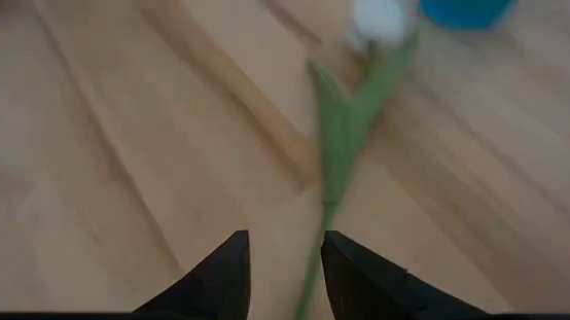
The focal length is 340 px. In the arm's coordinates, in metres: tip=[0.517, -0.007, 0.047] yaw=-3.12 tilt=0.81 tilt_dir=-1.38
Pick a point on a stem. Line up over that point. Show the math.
Stem: pixel (312, 277)
Going straight down, the gripper lands at: (301, 273)
Error right in the image ≈ 0.005 m
Error up in the image ≈ -0.001 m
Image right, in the arm's axes = (cos(yaw), sin(yaw)) = (cos(-3.12), sin(-3.12)) = (-1.000, -0.022)
Image up, in the arm's axes = (-sin(yaw), cos(yaw)) = (0.022, -1.000)
Move = error right × image right + error up × image up = 0.005 × (-1.000, -0.022) + (-0.001) × (0.022, -1.000) = (-0.005, 0.001) m
Target = tip + move = (0.517, -0.007) + (-0.005, 0.001) = (0.512, -0.006) m
Length of the move = √((-0.005)² + 0.001²) = 0.005 m
Lined up before the move (within 0.02 m)? 0.005 < 0.02, so yes
